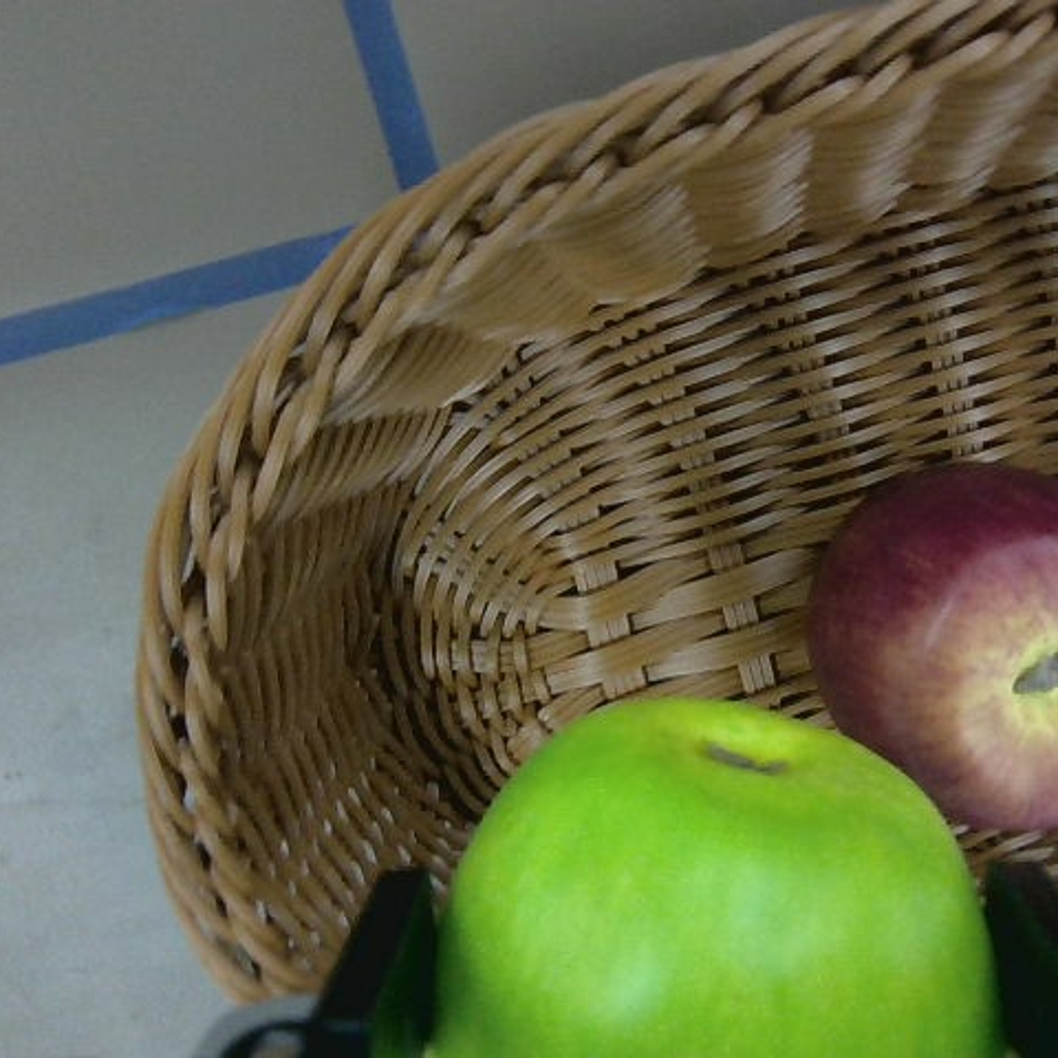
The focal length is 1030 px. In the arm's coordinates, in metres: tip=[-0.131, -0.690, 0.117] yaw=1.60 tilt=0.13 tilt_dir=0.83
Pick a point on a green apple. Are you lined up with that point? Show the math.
Green apple: pixel (713, 904)
Where the gripper would land: (703, 898)
Offset right in the picture: about -0.003 m
Offset up in the picture: about 0.014 m
Picture right, in the arm's axes = (cos(yaw), sin(yaw)) = (cos(1.60), sin(1.60)) = (-0.029, 1.000)
Picture up, in the arm's axes = (-sin(yaw), cos(yaw)) = (-1.000, -0.029)
Move = offset right * picture right + offset up * picture up = -0.003 * (-0.029, 1.000) + 0.014 * (-1.000, -0.029) = (-0.014, -0.003) m
Goal = tip + move = (-0.131, -0.690) + (-0.014, -0.003) = (-0.145, -0.693) m
Distance to move = sqrt((-0.014)^2 + (-0.003)^2) = 0.014 m
Lined up (within 0.02 m)? 0.014 < 0.02, so yes
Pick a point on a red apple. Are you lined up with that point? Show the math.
Red apple: pixel (1010, 640)
Where the gripper would land: (703, 898)
Offset right in the picture: about 0.063 m
Offset up in the picture: about 0.029 m
Picture right, in the arm's axes = (cos(yaw), sin(yaw)) = (cos(1.60), sin(1.60)) = (-0.029, 1.000)
Picture up, in the arm's axes = (-sin(yaw), cos(yaw)) = (-1.000, -0.029)
Move = offset right * picture right + offset up * picture up = 0.063 * (-0.029, 1.000) + 0.029 * (-1.000, -0.029) = (-0.031, 0.062) m
Goal = tip + move = (-0.131, -0.690) + (-0.031, 0.062) = (-0.162, -0.628) m
Distance to move = sqrt((-0.031)^2 + 0.062^2) = 0.069 m
Lined up (within 0.02 m)? 0.069 >= 0.02, so no
